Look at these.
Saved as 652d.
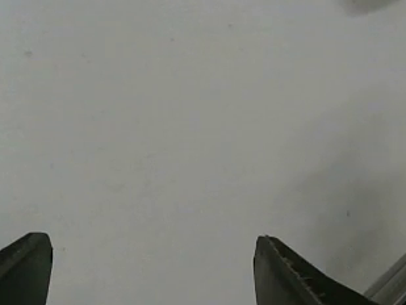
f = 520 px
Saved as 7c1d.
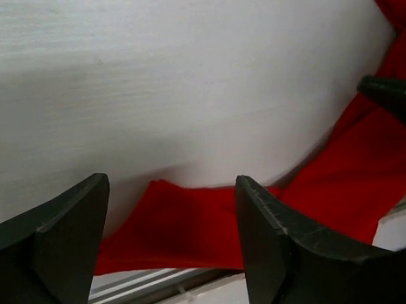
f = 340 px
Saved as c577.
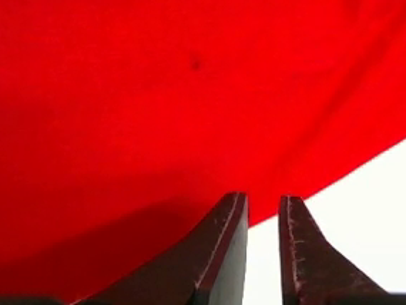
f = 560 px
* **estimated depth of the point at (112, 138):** 0.159 metres
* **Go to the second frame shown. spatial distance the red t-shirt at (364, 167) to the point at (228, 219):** 0.103 metres
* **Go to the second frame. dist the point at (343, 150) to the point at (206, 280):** 0.133 metres
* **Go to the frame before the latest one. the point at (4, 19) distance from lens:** 0.125 metres
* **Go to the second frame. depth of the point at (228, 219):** 0.209 metres
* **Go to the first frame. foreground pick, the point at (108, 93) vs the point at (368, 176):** the point at (108, 93)
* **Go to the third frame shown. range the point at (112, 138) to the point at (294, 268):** 0.082 metres
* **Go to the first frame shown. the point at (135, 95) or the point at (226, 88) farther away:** the point at (226, 88)
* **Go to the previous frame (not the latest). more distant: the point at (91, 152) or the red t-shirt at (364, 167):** the red t-shirt at (364, 167)
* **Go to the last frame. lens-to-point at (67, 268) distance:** 0.159 metres
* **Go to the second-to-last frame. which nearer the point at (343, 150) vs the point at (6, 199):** the point at (6, 199)
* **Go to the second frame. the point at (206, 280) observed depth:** 0.250 metres
